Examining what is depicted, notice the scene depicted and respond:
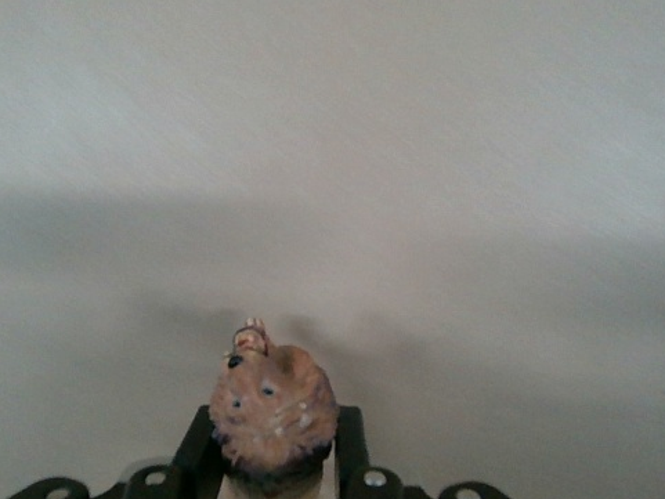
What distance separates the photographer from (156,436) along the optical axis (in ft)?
0.722

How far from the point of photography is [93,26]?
20.6 cm

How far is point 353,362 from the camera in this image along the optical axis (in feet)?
0.685

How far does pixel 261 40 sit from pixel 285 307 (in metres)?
0.102

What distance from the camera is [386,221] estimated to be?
0.202 meters

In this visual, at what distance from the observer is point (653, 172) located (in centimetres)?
19.2

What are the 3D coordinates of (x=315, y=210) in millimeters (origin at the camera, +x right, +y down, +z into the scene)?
(-6, -15, 205)

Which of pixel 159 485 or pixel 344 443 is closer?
pixel 159 485

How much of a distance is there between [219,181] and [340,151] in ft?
0.159

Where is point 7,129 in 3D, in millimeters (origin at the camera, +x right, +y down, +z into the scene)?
(-133, -49, 214)

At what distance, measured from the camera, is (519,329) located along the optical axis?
20.1 cm

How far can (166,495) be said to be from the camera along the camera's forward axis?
0.110 meters

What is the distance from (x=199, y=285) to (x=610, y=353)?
0.157 meters

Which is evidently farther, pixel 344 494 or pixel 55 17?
pixel 55 17

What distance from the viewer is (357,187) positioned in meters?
0.202

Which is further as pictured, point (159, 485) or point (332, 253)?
point (332, 253)

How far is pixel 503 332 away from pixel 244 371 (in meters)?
0.115

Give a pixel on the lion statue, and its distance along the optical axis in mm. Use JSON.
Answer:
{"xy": [273, 411], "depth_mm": 122}
